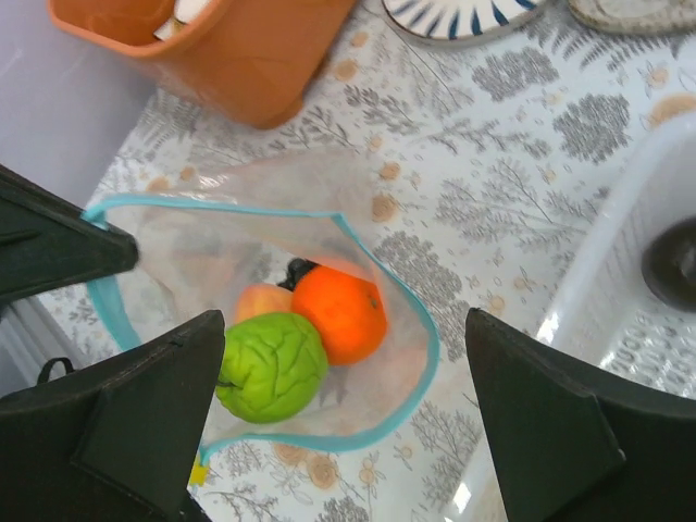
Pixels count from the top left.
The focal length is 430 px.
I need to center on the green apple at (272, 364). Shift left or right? Left.
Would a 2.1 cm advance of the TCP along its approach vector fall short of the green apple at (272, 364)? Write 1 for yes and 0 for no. 1
